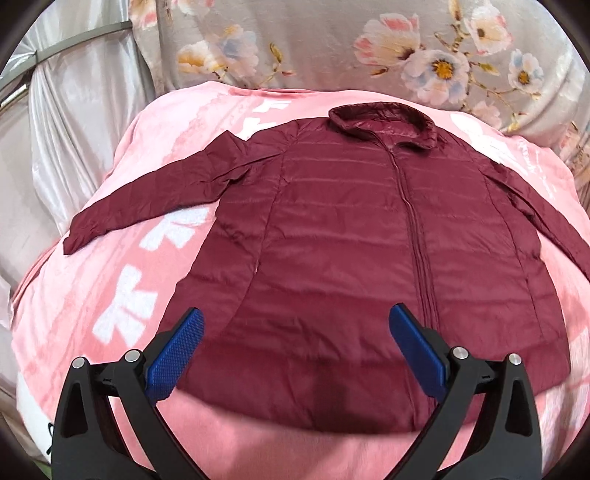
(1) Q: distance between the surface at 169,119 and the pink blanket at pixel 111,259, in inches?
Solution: ~16.2 inches
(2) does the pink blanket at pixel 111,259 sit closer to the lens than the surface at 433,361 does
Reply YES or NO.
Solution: NO.
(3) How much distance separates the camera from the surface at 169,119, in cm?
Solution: That's 47.5 centimetres.
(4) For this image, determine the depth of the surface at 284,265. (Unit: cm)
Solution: Around 22.6 centimetres.
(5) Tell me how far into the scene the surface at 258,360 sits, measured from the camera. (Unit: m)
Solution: It's 0.151 metres away.
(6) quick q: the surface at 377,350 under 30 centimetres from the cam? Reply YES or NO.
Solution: YES.
